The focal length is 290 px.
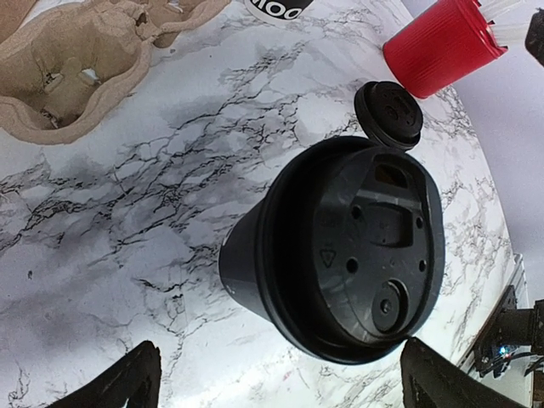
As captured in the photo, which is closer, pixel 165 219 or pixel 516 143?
pixel 165 219

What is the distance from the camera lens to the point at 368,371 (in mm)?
222

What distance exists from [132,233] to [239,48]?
0.188 m

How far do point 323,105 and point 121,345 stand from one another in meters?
0.262

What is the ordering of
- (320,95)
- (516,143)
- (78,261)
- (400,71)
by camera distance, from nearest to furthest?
(78,261) → (320,95) → (400,71) → (516,143)

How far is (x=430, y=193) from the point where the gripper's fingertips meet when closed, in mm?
86

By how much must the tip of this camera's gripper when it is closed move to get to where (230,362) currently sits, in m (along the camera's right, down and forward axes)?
(-0.033, 0.051, 0.082)

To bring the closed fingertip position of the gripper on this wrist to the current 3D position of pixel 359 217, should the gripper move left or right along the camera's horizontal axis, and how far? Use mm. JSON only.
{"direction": "right", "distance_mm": 25}

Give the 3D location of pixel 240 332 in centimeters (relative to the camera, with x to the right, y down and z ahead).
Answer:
(-2.5, 8.4, 18.3)

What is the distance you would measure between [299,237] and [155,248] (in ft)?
0.406

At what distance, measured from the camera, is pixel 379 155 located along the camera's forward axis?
3.70 inches

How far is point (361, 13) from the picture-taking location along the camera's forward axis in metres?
0.362

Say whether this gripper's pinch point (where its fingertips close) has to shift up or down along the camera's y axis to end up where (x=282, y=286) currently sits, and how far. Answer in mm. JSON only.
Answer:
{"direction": "up", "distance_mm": 30}

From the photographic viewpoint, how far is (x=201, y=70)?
214mm

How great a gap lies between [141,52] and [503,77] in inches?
24.26

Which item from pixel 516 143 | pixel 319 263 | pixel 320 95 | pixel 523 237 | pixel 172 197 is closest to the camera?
pixel 319 263

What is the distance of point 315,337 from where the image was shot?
84mm

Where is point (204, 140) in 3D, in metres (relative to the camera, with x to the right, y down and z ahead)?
(-0.053, -0.051, 0.202)

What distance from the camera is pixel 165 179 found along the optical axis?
18.4 cm

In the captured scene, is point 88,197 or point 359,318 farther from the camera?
point 88,197

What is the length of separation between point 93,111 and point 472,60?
395 millimetres

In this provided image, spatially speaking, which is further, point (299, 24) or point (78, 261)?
point (299, 24)

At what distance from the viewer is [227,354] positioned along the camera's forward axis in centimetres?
17.5

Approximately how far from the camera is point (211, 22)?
230 mm

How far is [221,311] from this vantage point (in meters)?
0.181

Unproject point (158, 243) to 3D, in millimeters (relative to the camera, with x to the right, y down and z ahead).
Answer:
(-76, 22, 173)

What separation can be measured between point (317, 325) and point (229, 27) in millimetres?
269
